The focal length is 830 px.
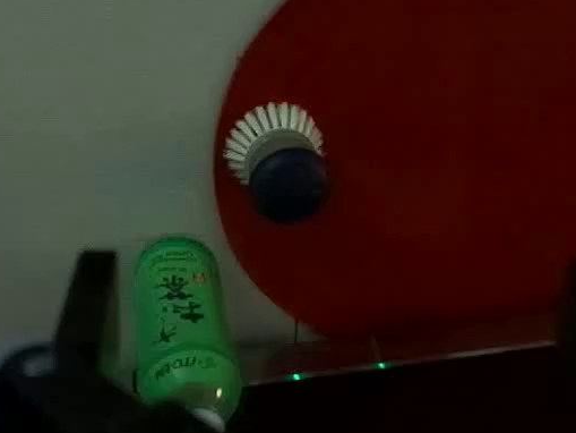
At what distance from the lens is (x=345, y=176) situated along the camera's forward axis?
0.647 metres

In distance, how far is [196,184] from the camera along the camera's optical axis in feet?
2.074

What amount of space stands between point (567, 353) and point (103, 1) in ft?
1.507

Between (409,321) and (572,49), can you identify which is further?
(409,321)

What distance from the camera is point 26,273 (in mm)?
644

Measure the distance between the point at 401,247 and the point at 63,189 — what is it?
0.897 ft

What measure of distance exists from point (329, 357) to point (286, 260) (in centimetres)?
9.1

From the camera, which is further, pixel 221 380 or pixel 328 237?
pixel 328 237

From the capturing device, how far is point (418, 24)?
60.3 centimetres

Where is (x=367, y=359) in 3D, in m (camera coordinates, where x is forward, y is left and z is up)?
(0.690, -0.062, -0.116)

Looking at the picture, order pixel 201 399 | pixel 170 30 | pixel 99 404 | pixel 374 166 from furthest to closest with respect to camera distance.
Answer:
pixel 374 166 > pixel 170 30 > pixel 201 399 > pixel 99 404

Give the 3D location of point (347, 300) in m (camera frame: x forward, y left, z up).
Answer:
(0.702, -0.048, -0.070)

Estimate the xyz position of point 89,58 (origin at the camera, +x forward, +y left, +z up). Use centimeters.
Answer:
(57.2, 14.0, 11.2)

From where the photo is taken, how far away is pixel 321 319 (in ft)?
2.317

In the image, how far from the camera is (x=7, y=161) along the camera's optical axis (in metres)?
0.597

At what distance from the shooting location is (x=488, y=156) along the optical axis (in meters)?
0.664

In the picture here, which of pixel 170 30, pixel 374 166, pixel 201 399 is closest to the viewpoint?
pixel 201 399

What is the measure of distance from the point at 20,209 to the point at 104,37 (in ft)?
0.493

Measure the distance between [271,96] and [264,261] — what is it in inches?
5.45

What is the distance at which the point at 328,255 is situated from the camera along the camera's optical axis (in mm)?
678

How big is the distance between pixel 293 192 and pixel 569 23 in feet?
0.793

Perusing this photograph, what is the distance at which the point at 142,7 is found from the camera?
1.843ft

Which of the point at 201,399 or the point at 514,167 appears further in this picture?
the point at 514,167
